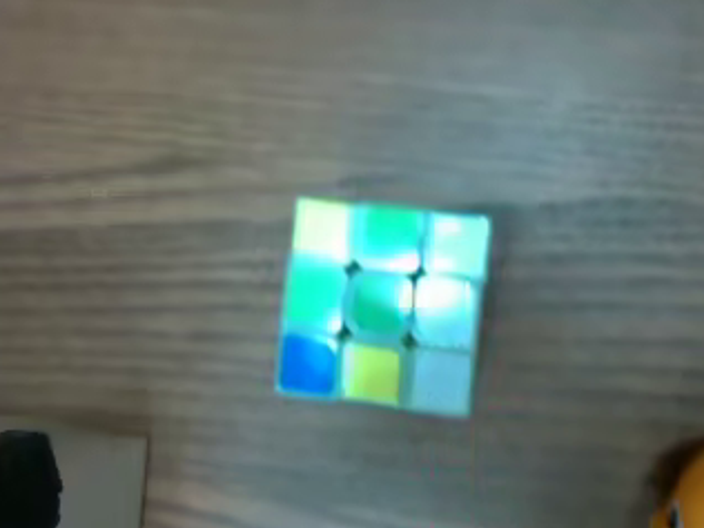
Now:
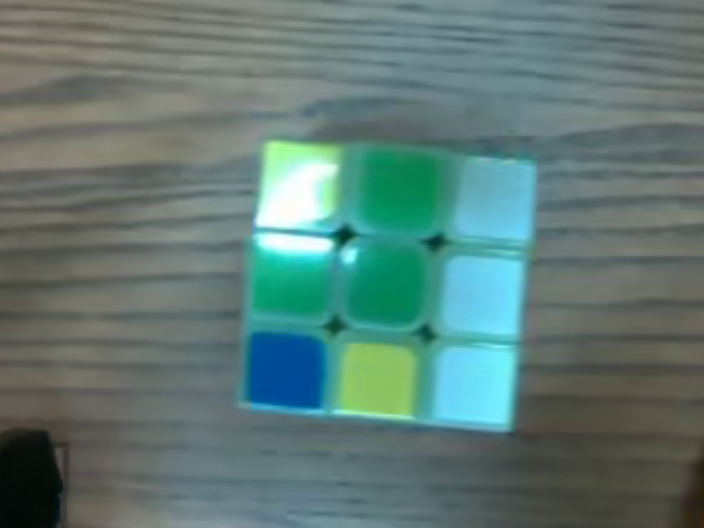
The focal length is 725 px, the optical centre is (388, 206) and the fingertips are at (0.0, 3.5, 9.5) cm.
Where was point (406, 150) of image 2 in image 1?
[401, 208]
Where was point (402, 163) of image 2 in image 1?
[394, 217]
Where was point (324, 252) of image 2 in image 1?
[337, 281]
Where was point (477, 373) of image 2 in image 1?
[444, 372]
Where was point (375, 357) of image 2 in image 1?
[372, 358]
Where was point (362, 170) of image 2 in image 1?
[365, 221]
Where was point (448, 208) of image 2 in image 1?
[428, 252]
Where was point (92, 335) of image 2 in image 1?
[176, 349]
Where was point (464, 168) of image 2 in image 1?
[438, 221]
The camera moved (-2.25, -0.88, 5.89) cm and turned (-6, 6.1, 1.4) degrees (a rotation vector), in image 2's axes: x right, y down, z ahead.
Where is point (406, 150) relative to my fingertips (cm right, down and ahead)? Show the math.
In image 1: (401, 208)
Lens distortion: small
Corrected for the turn = (401, 208) rotated by (6, -6.1, -1.4) degrees = (323, 132)
Parallax in x = 323 - 406 = -83 px
Pixels from centre = 323 - 388 = -65 px
Depth = (focal length * move right - pixels from centre * move ahead) / parallax = (725 * (-2.25) - (-65) * 5.89) / (-83) = (-1631.25 - (-382.85)) / (-83) = -1248.4 / (-83) = 15.0 cm
Right of the camera = (x - centre x) * depth / focal length = (406 - 388) * 15.0 / 725 = 0.4 cm
Down from the camera = (y - centre y) * depth / focal length = (150 - 206) * 15.0 / 725 = -1.2 cm
From the fingertips = (right, down, depth) - fingertips = (0.4, -1.2, 15.0) - (0.0, 3.5, 9.5) = (0.4, -4.7, 5.5) cm
Between the fingers? no
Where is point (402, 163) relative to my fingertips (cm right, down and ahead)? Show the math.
In image 1: (394, 217)
Lens distortion: small
Corrected for the turn = (394, 217) rotated by (6, -6.1, -1.4) degrees = (316, 142)
Parallax in x = 316 - 402 = -86 px
Pixels from centre = 316 - 388 = -72 px
Depth = (focal length * move right - pixels from centre * move ahead) / parallax = (725 * (-2.25) - (-72) * 5.89) / (-86) = (-1631.25 - (-424.08)) / (-86) = -1207.17 / (-86) = 14.0 cm
Right of the camera = (x - centre x) * depth / focal length = (402 - 388) * 14.0 / 725 = 0.3 cm
Down from the camera = (y - centre y) * depth / focal length = (163 - 206) * 14.0 / 725 = -0.8 cm
From the fingertips = (right, down, depth) - fingertips = (0.3, -0.8, 14.0) - (0.0, 3.5, 9.5) = (0.3, -4.3, 4.5) cm
Between the fingers? no
